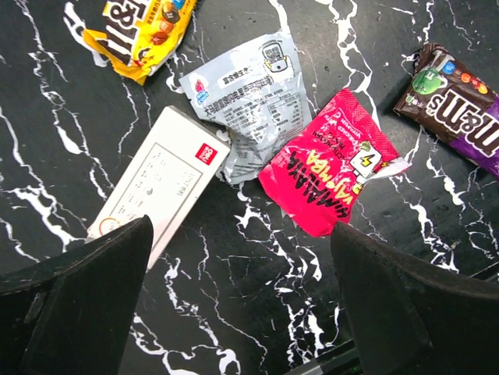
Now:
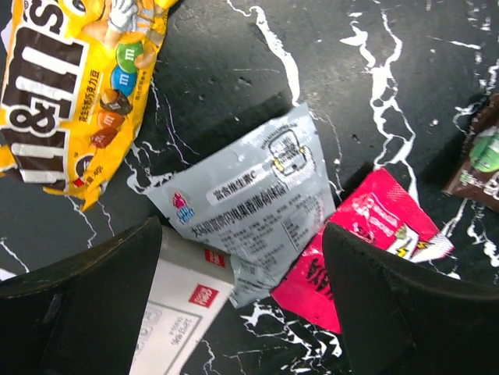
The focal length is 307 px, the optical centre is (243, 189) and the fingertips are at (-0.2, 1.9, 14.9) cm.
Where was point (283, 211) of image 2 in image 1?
[269, 97]
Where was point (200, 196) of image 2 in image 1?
[213, 81]
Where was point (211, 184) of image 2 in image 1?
[222, 73]
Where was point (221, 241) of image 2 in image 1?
[224, 117]
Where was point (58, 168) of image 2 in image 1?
[129, 49]
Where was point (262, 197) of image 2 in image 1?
[255, 84]
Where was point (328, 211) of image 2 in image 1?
[306, 120]
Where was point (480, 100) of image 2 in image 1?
[419, 51]
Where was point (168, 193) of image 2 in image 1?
[192, 79]
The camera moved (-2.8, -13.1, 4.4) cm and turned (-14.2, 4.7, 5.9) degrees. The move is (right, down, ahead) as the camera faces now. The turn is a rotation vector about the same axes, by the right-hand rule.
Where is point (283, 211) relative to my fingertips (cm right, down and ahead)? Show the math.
In image 1: (269, 97)
Lens distortion: small
Corrected for the turn = (269, 97) rotated by (14.2, -4.7, -5.9) degrees = (230, 5)
Parallax in y = 5 - 211 = -206 px
Pixels from centre = 5 - 189 = -184 px
Depth = (focal length * move down - pixels from centre * move ahead) / parallax = (307 * (-13.1) - (-184) * 4.4) / (-206) = (-4021.7 - (-809.6)) / (-206) = -3212.1 / (-206) = 15.6 cm
Right of the camera = (x - centre x) * depth / focal length = (283 - 243) * 15.6 / 307 = 2.0 cm
Down from the camera = (y - centre y) * depth / focal length = (211 - 189) * 15.6 / 307 = 1.1 cm
From the fingertips = (right, down, depth) - fingertips = (2.0, 1.1, 15.6) - (-0.2, 1.9, 14.9) = (2.2, -0.8, 0.7) cm
Would the fingertips close on that exact spot? maybe
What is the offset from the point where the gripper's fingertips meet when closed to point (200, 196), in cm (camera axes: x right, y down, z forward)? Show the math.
In image 1: (213, 81)
Lens distortion: small
Corrected for the turn = (213, 81) rotated by (14.2, -4.7, -5.9) degrees = (165, -11)
Parallax in y = -11 - 196 = -207 px
Pixels from centre = -11 - 189 = -200 px
Depth = (focal length * move down - pixels from centre * move ahead) / parallax = (307 * (-13.1) - (-200) * 4.4) / (-207) = (-4021.7 - (-880)) / (-207) = -3141.7 / (-207) = 15.2 cm
Right of the camera = (x - centre x) * depth / focal length = (200 - 243) * 15.2 / 307 = -2.1 cm
Down from the camera = (y - centre y) * depth / focal length = (196 - 189) * 15.2 / 307 = 0.3 cm
From the fingertips = (right, down, depth) - fingertips = (-2.1, 0.3, 15.2) - (-0.2, 1.9, 14.9) = (-1.9, -1.6, 0.3) cm
Would the fingertips close on that exact spot? maybe
